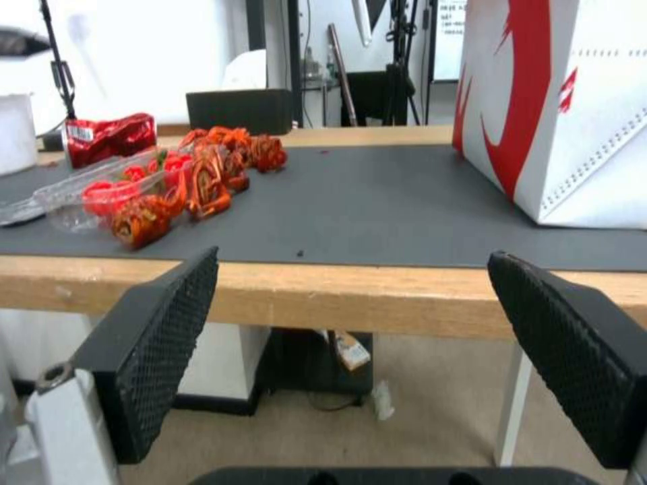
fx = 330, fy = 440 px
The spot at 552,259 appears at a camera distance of 211 millimetres.
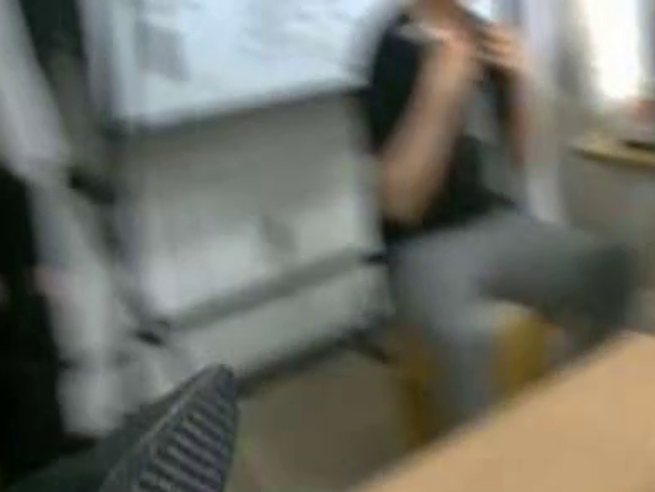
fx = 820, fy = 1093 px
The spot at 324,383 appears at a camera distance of 2727 millimetres.
